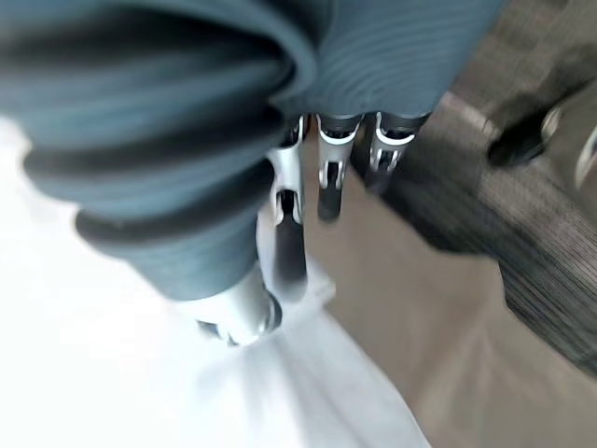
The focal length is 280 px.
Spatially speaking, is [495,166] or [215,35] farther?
[495,166]

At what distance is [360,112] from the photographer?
85 millimetres

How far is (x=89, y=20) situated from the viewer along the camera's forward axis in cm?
3.9

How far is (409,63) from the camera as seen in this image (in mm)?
68

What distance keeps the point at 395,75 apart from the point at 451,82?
0.80 inches

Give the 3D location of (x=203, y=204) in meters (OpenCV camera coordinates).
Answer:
(-0.020, -0.007, 0.064)

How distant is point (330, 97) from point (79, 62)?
57mm

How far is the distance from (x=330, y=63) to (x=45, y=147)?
0.061 meters

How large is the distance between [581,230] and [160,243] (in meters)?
0.738

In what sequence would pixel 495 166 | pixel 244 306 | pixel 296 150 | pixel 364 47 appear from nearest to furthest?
1. pixel 364 47
2. pixel 244 306
3. pixel 296 150
4. pixel 495 166

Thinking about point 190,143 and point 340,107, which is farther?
point 340,107

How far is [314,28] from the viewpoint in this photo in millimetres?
53

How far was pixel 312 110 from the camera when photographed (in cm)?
8.1

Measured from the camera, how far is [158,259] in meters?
0.070

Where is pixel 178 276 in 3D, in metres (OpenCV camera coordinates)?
(-0.031, 0.011, 0.077)

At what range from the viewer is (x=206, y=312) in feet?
0.301

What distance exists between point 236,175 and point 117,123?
25mm

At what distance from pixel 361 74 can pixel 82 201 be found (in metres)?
0.070

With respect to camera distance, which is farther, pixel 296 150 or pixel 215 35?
pixel 296 150

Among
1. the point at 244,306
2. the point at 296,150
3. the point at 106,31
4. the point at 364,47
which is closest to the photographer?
the point at 106,31

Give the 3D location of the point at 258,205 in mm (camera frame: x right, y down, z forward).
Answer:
(-8, -8, 73)

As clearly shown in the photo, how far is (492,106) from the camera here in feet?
1.861

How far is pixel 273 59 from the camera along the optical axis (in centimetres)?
5.3
